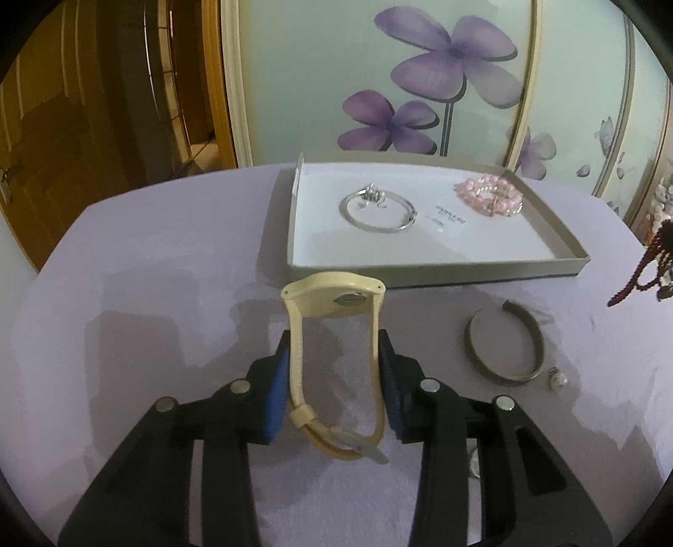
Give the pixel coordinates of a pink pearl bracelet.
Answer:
[490,196]

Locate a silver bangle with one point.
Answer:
(379, 211)

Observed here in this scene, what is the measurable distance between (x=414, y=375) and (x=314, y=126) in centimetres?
63.8

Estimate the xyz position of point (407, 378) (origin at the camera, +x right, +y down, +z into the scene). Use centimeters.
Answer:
(2.5, 3.6, 8.2)

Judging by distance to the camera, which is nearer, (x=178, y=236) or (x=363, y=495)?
(x=363, y=495)

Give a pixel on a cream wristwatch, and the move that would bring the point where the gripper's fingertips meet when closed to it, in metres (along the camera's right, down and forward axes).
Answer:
(337, 337), offset (0.001, 0.003, 0.022)

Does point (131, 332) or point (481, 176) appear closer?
point (131, 332)

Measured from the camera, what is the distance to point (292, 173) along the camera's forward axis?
0.983 ft

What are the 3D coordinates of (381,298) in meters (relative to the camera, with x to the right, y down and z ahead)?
(0.020, 0.010, 0.113)

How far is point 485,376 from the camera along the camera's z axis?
0.13m

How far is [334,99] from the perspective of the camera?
0.52 metres

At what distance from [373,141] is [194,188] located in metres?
0.50

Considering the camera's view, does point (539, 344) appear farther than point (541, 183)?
No

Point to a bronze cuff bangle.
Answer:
(505, 341)

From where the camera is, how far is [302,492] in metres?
0.09

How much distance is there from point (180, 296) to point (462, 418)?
191 mm

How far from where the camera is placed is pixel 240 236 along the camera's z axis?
0.711 feet

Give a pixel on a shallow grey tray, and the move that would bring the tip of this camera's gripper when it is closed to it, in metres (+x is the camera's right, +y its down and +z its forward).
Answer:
(442,276), offset (0.074, -0.034, 0.038)

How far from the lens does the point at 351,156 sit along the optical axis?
0.940 ft

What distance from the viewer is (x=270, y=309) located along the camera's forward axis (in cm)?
16.6

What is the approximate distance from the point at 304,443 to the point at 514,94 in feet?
2.95

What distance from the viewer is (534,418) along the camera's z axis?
0.11m
